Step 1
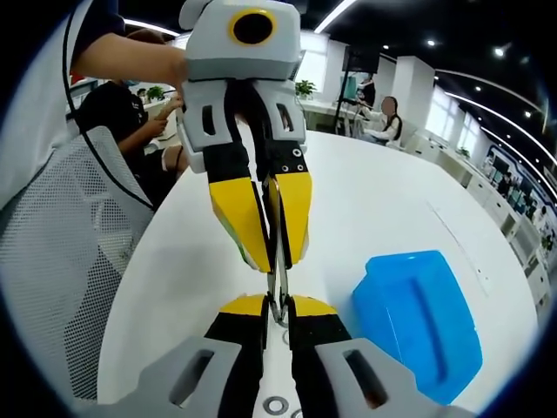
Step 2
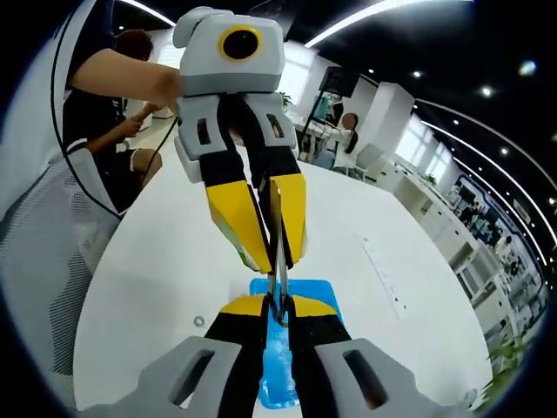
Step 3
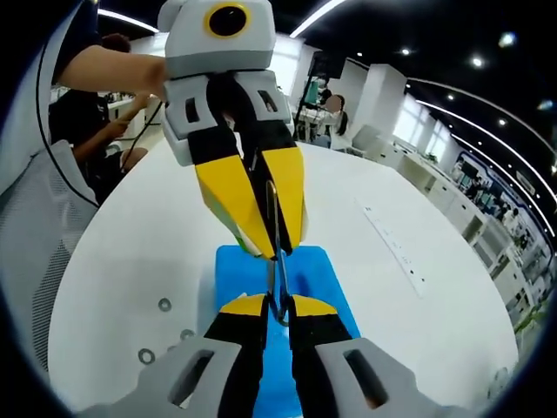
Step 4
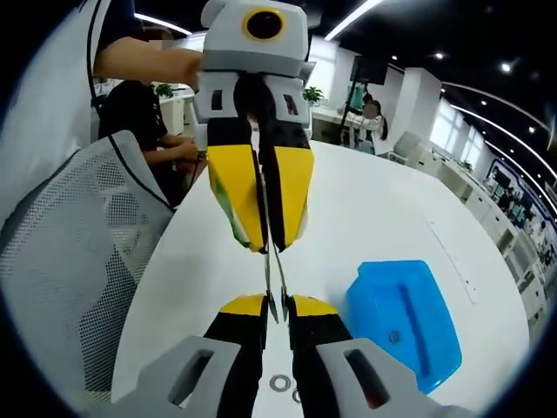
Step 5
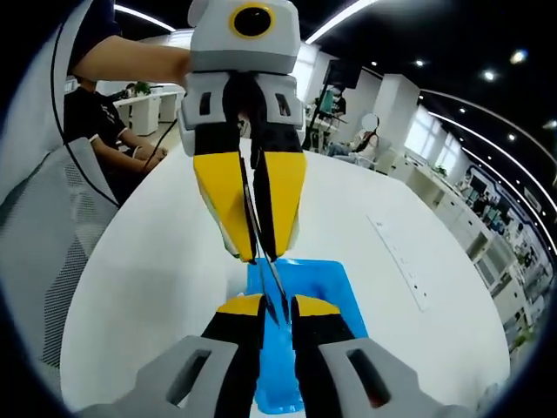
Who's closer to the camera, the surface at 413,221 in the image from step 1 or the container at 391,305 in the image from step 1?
container at 391,305 in the image from step 1
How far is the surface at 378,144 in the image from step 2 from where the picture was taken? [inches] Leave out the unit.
142.6
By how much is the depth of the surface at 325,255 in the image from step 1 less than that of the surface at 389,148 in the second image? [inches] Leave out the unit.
137.7
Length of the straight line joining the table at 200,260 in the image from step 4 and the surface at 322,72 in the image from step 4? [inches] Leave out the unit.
177.7
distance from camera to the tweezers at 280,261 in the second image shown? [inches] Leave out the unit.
3.6
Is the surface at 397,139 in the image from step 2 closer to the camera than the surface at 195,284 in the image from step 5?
No.
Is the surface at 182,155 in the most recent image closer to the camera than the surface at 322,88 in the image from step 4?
Yes.
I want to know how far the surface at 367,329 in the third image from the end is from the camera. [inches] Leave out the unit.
7.2
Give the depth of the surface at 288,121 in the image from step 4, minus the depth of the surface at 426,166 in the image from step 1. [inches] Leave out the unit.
-22.7
